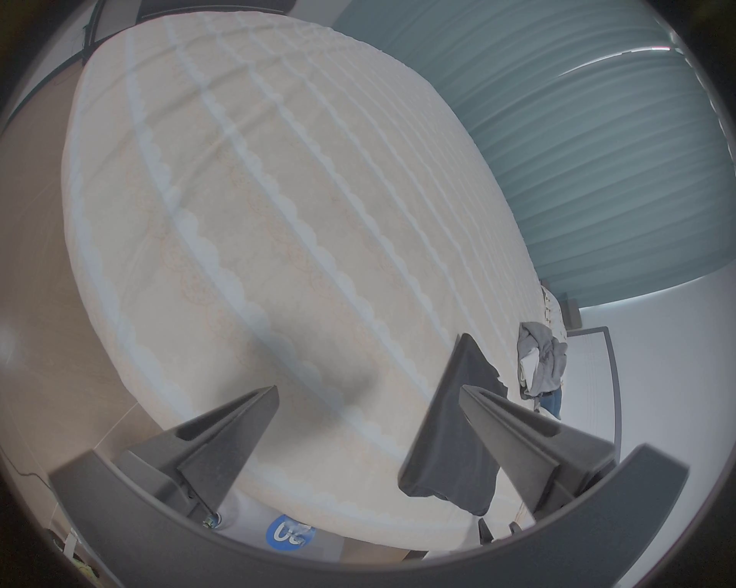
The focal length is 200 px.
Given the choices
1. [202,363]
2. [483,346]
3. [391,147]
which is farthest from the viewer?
[483,346]

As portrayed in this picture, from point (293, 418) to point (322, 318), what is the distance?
80 millimetres

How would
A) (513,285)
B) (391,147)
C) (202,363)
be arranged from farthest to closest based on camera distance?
1. (513,285)
2. (391,147)
3. (202,363)

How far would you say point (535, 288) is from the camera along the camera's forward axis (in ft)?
2.930

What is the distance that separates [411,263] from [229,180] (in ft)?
0.691

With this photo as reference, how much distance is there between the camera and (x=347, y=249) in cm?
18.9

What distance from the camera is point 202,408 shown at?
0.303ft

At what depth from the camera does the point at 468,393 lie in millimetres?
84

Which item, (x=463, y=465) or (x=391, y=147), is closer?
(x=463, y=465)

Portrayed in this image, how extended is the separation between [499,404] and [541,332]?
0.641 meters

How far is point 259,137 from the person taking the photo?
15.0cm

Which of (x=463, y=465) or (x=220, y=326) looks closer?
(x=220, y=326)

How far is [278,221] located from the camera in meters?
0.151

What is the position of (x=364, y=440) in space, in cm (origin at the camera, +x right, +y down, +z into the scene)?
(-0.2, 13.2, 15.5)

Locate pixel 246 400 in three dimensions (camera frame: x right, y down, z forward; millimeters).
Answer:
(-48, 43, 67)

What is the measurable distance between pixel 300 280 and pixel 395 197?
18.1cm

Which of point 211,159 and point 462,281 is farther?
point 462,281

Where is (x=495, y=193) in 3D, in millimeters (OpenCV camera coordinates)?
(582, -455, 745)

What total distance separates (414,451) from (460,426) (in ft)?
0.263

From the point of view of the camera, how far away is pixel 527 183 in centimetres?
102.6

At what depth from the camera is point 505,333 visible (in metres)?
0.420

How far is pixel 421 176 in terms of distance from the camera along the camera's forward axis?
31.4 cm

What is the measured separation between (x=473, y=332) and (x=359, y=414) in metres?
0.244
